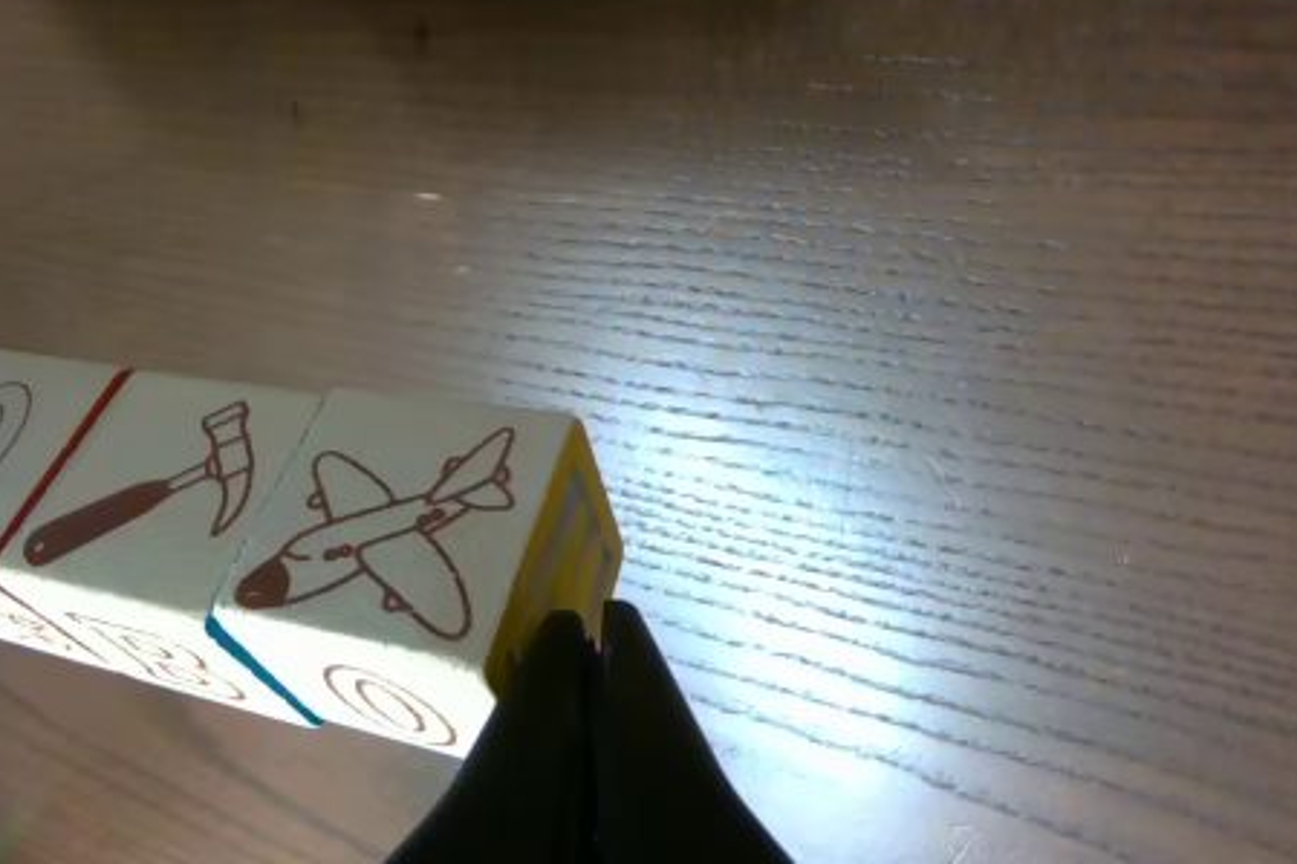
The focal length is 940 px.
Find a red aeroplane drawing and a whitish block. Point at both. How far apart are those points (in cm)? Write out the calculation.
Red aeroplane drawing: at (374, 541), depth ≈ 9.8 cm
Whitish block: at (437, 533), depth ≈ 9.8 cm
Gap in the image plane ≈ 0.7 cm
Depth gap = 9.8 - 9.8 = 0.0 cm
Total distance = sqrt(gap in the image plane^2 + depth gap^2) = sqrt(0.7^2 + 0.0^2) = 0.7 cm
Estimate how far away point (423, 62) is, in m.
0.20
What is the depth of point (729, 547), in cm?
20.5
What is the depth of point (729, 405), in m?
0.20
